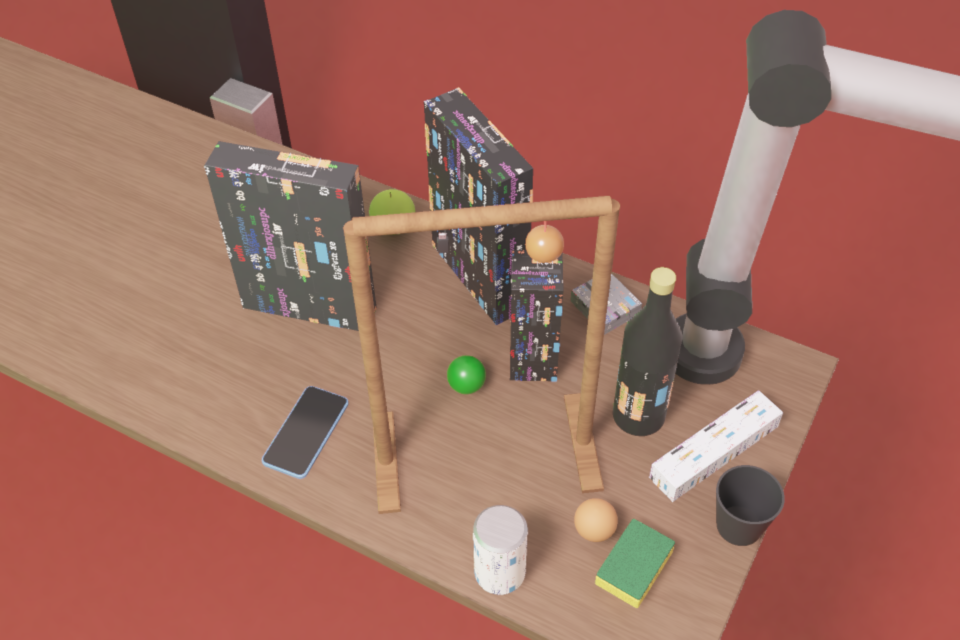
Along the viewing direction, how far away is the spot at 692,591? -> Approximately 1.45 metres.
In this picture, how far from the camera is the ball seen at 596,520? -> It's 1.46 metres away.
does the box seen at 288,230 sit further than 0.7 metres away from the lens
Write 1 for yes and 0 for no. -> 1
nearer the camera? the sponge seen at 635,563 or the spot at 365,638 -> The sponge seen at 635,563, by the look of it.
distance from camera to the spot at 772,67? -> 1.22 metres or so.
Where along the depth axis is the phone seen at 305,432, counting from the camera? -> Somewhere near 1.60 metres.
